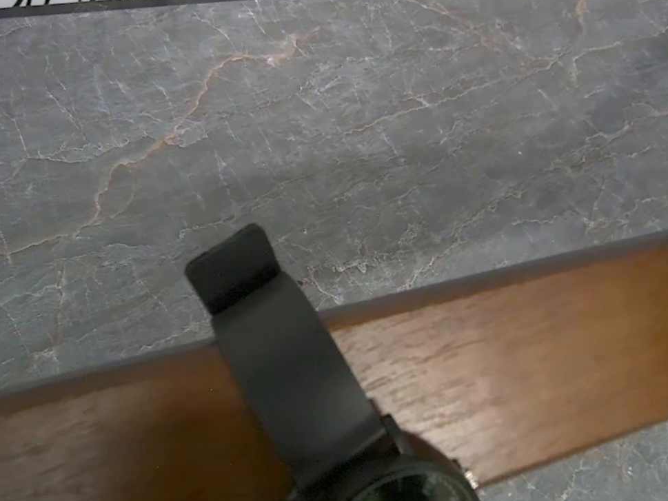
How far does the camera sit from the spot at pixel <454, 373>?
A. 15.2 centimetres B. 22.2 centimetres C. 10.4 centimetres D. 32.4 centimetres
C
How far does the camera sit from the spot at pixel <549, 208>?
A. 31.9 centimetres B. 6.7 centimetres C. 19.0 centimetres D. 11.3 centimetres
A
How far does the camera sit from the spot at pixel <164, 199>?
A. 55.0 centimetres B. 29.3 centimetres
B
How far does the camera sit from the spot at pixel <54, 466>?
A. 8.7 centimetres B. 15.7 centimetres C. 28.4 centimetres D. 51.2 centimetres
A
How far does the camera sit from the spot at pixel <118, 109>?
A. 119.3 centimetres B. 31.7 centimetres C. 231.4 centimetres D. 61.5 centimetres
B
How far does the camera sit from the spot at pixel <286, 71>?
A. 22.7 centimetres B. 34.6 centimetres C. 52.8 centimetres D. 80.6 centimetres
B
